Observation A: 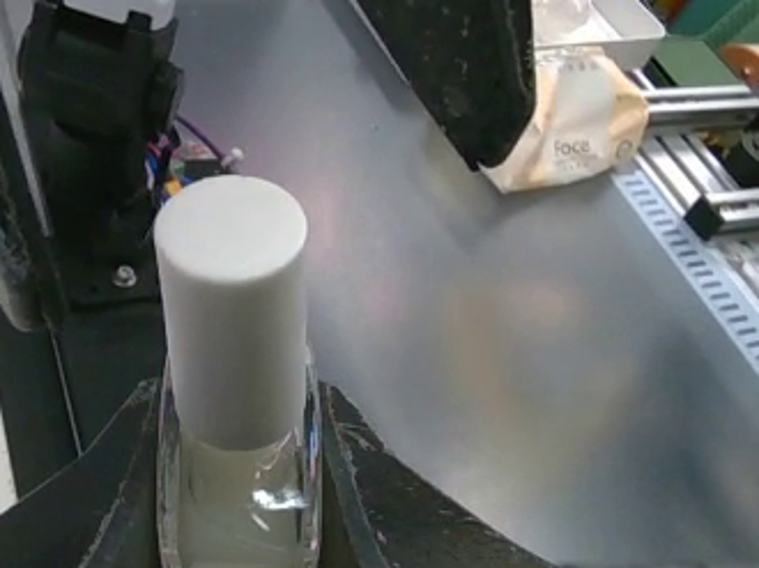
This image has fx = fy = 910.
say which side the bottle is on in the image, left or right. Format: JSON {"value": "left"}
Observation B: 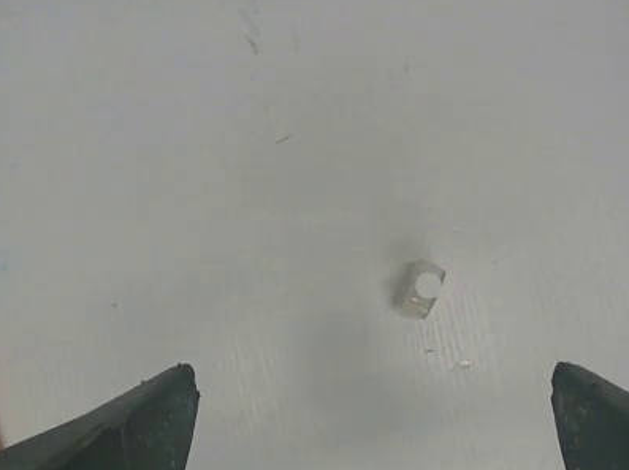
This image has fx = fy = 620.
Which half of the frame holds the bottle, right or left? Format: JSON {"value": "right"}
